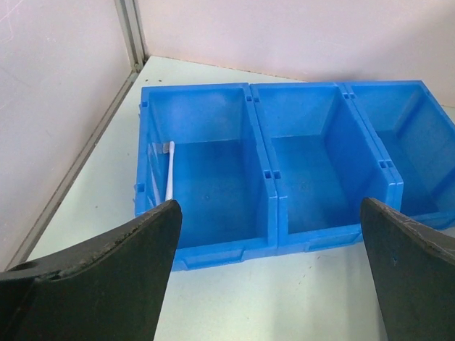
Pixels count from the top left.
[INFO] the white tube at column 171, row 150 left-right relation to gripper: Left
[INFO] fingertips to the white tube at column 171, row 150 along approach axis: 26.8 cm
